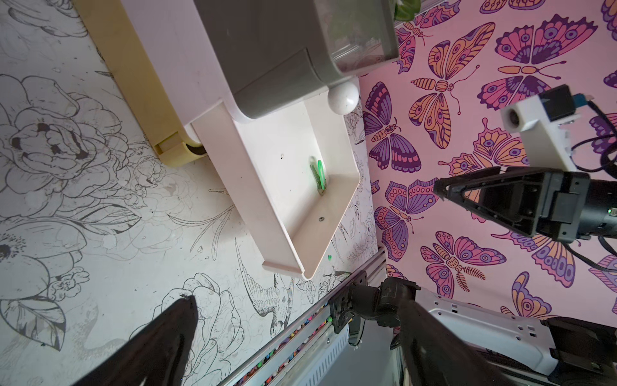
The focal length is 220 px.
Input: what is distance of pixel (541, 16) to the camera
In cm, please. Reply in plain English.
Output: Roughly 52.0cm from the viewpoint.
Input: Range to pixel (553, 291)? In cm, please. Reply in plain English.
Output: That's 53.2cm.
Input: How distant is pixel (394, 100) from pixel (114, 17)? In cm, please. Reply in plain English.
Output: ~74.6cm
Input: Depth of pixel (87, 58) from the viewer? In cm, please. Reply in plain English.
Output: Somewhere near 19.7cm.
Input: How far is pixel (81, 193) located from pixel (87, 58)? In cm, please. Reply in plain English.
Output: Roughly 11.6cm in a straight line.
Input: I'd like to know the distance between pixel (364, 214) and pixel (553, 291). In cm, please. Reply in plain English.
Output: Approximately 47.6cm.
